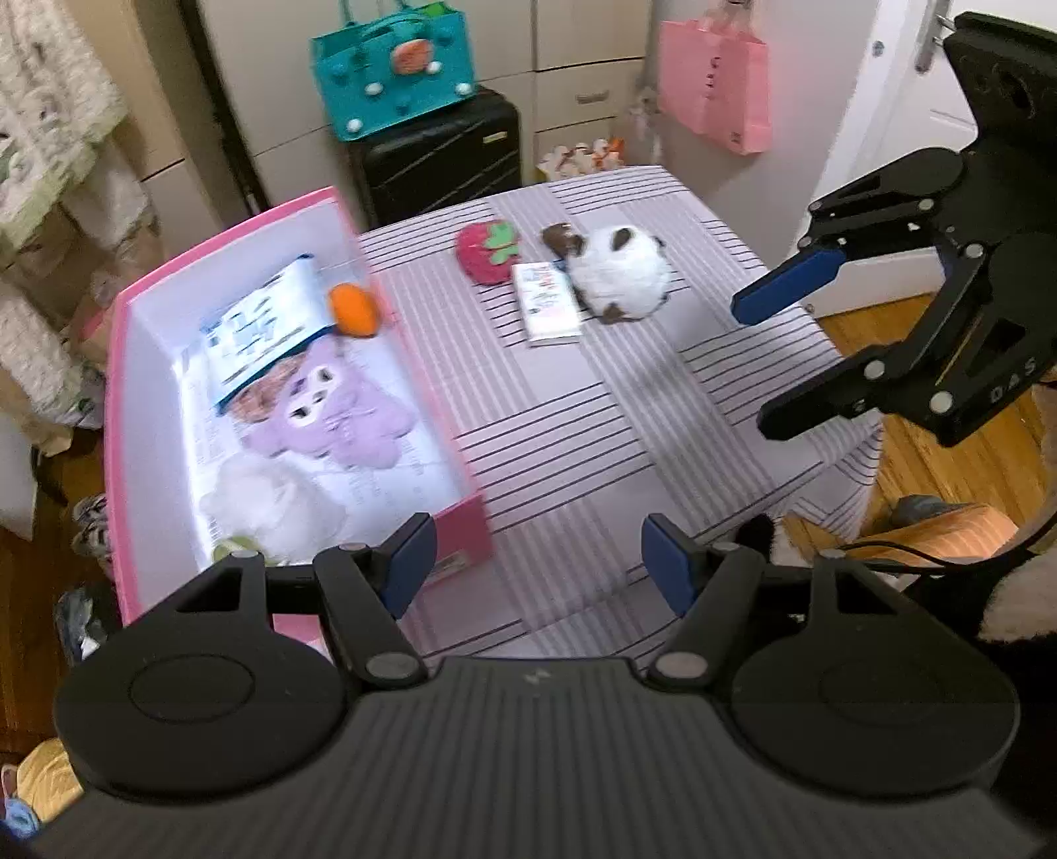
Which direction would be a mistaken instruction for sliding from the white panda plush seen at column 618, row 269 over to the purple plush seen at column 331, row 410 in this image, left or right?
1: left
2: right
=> 2
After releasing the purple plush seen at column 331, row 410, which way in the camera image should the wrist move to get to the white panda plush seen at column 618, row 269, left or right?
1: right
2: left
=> 1
